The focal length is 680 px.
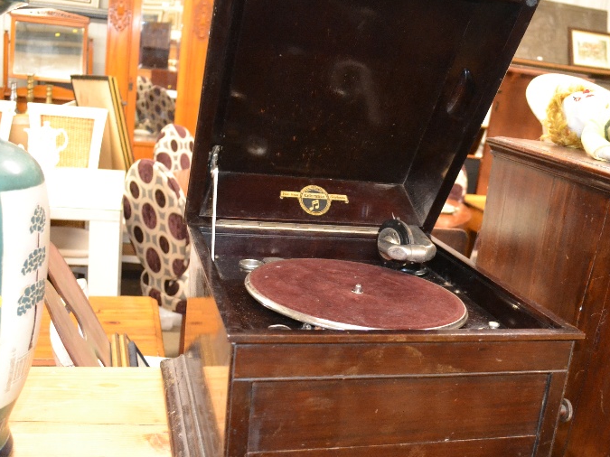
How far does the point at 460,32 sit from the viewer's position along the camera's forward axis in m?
1.30

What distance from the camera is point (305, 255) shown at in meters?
1.45

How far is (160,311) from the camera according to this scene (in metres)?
3.25

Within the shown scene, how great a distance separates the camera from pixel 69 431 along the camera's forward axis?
1112 millimetres

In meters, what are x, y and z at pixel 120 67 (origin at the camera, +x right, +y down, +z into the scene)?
(-1.33, -1.17, 5.03)

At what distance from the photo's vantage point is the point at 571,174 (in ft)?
4.19

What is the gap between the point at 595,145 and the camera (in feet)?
4.48

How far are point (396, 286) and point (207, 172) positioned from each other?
423 mm

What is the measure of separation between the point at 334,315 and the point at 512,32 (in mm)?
644

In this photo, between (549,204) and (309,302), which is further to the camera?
(549,204)

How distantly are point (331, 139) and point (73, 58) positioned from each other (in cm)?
413

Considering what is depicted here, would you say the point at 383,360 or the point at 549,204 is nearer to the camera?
the point at 383,360

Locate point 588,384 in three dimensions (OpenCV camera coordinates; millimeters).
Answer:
(518, 285, 1196)

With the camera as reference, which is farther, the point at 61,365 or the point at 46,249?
the point at 61,365

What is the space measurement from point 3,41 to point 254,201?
466 centimetres

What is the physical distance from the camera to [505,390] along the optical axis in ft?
3.10

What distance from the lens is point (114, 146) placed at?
452cm

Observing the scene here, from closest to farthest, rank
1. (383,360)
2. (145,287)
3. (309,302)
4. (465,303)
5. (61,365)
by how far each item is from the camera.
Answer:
(383,360)
(309,302)
(465,303)
(61,365)
(145,287)

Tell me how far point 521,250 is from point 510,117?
3.19 m

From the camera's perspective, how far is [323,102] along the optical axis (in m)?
1.35

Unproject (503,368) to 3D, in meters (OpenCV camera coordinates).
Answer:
(0.28, 0.20, 0.93)

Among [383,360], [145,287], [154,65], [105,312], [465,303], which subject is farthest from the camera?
[154,65]

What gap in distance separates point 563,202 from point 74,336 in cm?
104
